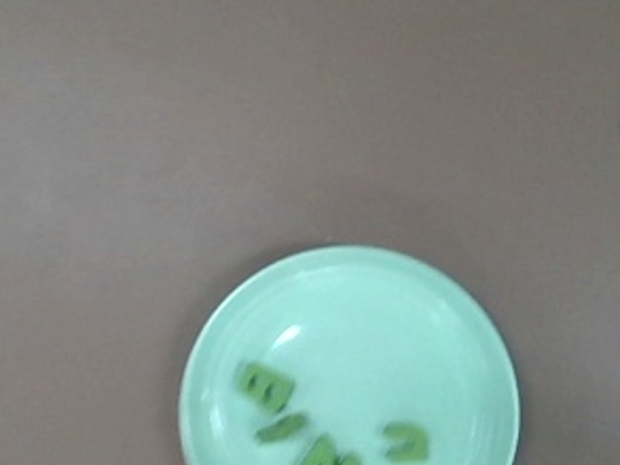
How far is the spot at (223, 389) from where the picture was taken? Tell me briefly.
The estimated depth of the spot at (223, 389) from the camera is 0.505m.
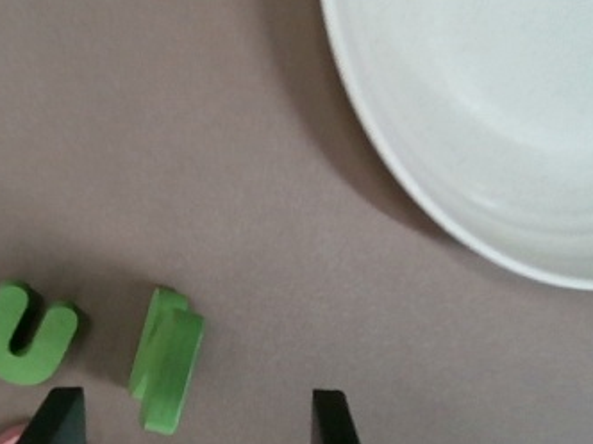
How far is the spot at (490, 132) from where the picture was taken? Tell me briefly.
The estimated depth of the spot at (490, 132) from the camera is 0.221m.
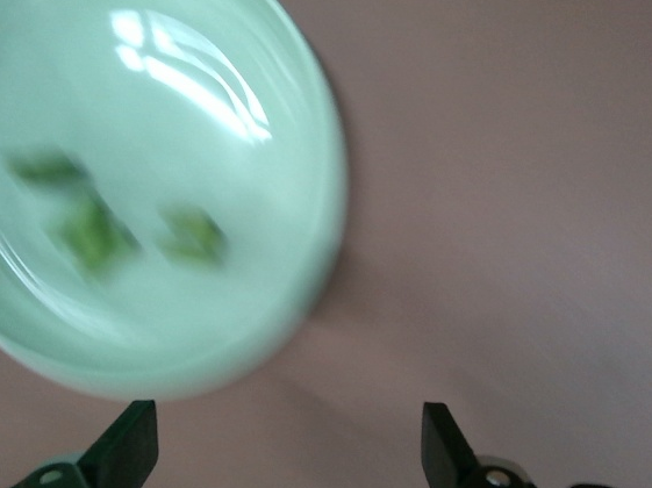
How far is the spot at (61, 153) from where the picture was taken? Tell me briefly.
The estimated depth of the spot at (61, 153) from the camera is 0.213m.
